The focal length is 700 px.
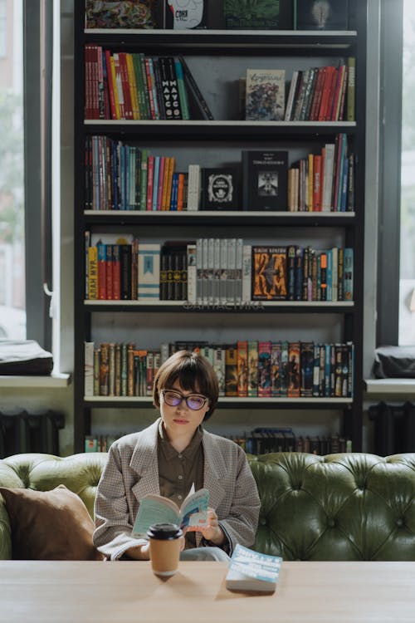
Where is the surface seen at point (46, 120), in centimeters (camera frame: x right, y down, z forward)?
(-80, -95, 349)

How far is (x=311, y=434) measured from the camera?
338 centimetres

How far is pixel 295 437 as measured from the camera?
329 centimetres

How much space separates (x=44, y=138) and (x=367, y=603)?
9.29 feet

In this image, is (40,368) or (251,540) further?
(40,368)

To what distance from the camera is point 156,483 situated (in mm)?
1831

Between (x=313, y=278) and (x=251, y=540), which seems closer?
(x=251, y=540)

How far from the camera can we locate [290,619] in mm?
1235

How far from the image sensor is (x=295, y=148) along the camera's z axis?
131 inches

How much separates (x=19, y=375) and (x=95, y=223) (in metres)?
0.79

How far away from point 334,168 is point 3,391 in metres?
1.86

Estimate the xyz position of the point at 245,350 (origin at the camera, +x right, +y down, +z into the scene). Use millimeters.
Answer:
(167, 171, 3115)

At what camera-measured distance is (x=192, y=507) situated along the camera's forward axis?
1.55 meters

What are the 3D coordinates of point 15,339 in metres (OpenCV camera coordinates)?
(-0.98, 0.14, 3.57)

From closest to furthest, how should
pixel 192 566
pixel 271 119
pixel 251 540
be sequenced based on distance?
pixel 192 566
pixel 251 540
pixel 271 119

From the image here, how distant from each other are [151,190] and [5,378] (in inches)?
42.7

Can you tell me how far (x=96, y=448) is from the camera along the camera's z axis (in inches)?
125

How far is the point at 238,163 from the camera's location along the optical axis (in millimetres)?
3326

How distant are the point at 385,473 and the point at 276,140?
1.74 m

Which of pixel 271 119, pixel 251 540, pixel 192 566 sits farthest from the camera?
pixel 271 119

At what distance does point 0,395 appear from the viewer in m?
3.38

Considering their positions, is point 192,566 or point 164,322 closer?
point 192,566

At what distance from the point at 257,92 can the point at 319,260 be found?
79 cm
